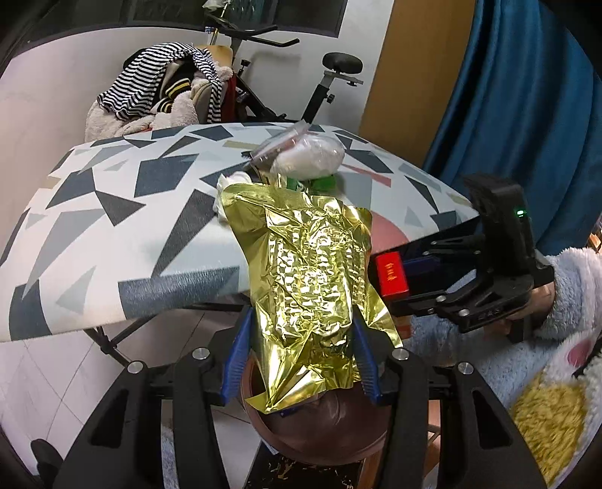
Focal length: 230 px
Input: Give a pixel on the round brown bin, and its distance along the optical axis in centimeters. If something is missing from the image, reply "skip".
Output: [320, 433], 38.2 cm
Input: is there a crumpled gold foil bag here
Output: Yes.
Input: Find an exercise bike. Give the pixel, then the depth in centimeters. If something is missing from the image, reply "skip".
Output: [331, 75], 89.6 cm
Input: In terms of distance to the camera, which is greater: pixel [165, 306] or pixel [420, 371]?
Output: Pixel [165, 306].
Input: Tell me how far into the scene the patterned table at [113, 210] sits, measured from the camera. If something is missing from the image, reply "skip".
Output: 22.9 cm.
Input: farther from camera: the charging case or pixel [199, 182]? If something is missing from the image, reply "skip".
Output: skip
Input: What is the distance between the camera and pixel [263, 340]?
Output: 10.4 cm.
